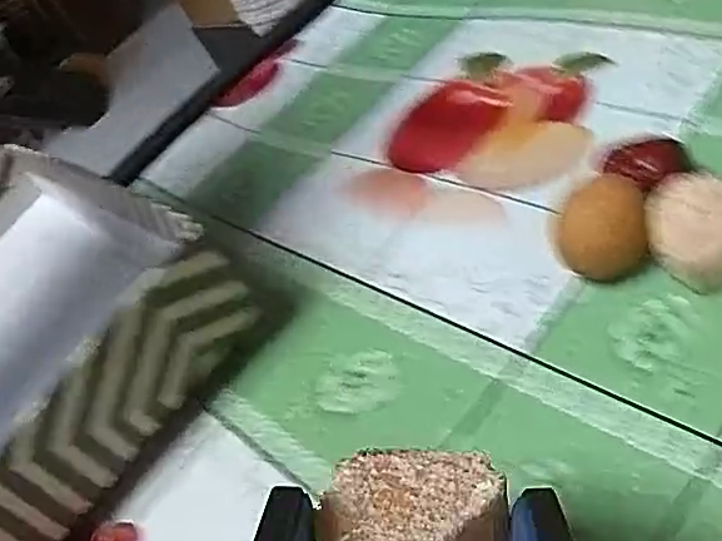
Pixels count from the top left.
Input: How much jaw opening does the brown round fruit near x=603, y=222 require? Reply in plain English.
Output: Just about 2.4cm.
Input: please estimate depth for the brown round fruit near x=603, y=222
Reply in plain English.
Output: Roughly 18.7cm.
